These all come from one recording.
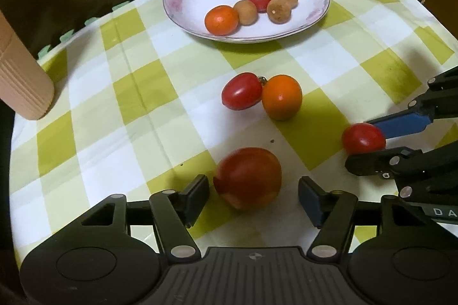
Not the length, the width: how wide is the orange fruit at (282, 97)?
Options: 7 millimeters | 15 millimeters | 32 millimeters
32 millimeters
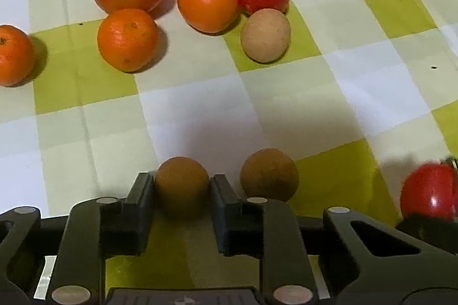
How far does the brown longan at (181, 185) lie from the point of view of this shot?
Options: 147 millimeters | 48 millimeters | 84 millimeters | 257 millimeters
147 millimeters
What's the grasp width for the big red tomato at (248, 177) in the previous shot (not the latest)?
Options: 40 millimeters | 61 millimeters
40 millimeters
